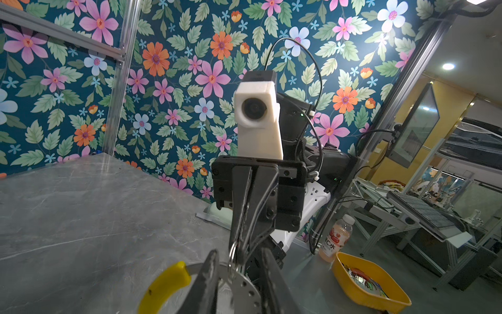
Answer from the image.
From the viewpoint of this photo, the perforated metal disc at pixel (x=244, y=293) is 6.8 cm away.
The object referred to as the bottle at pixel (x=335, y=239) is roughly 19.7 cm long.
